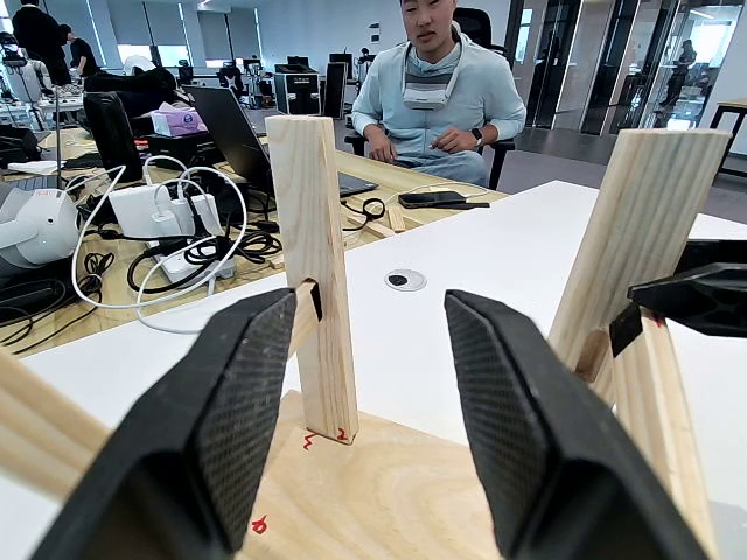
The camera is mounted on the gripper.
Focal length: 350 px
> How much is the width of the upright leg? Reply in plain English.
3.0cm or so.
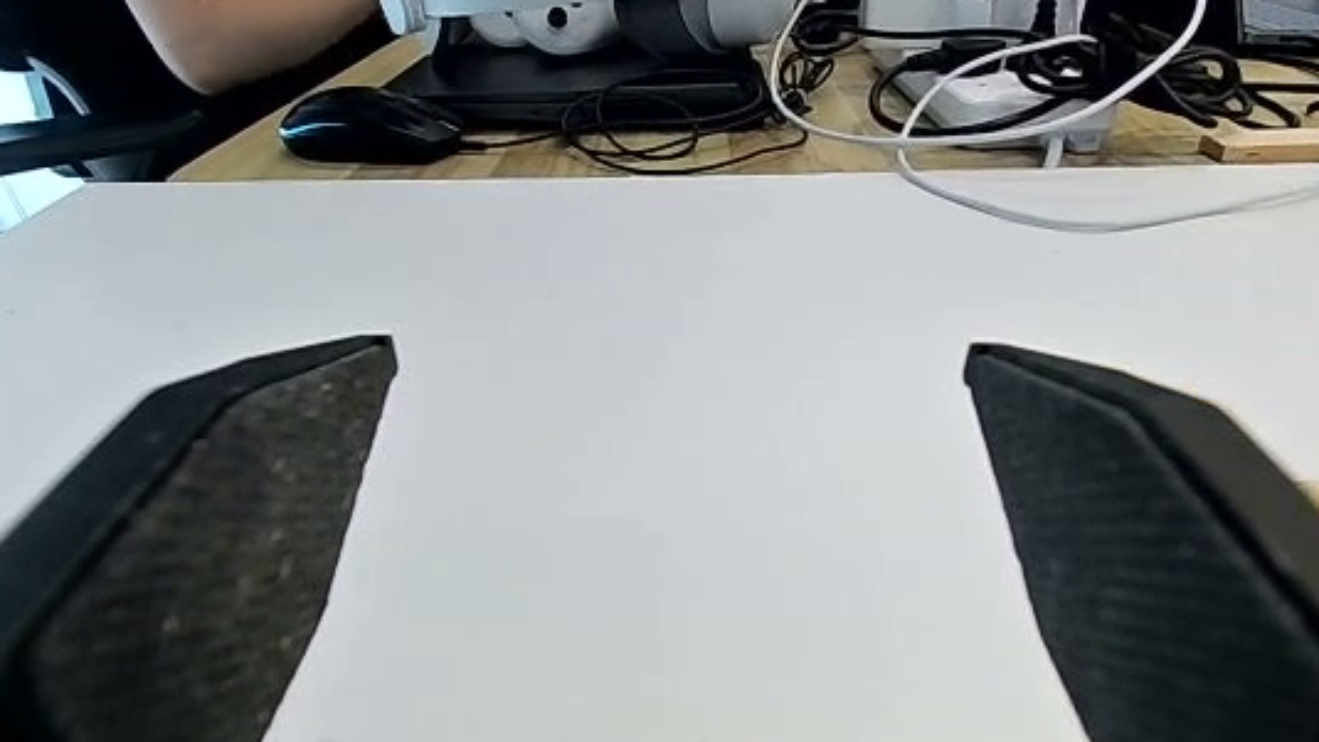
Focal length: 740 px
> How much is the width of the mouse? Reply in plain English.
5.0cm or so.
